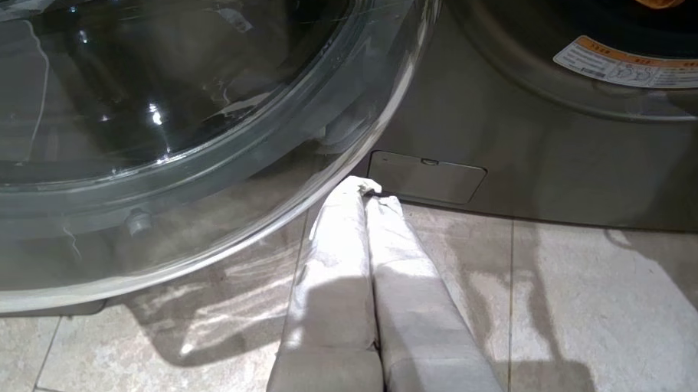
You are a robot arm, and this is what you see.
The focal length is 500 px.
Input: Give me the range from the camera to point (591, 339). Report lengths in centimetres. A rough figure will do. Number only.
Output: 76
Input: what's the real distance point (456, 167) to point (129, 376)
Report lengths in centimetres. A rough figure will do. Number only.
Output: 56
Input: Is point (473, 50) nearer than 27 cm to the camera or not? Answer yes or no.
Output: No
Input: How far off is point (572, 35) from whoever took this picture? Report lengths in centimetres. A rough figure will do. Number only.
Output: 54
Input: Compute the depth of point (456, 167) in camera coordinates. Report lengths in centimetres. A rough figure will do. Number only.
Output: 72
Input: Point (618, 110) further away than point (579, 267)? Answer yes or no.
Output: No
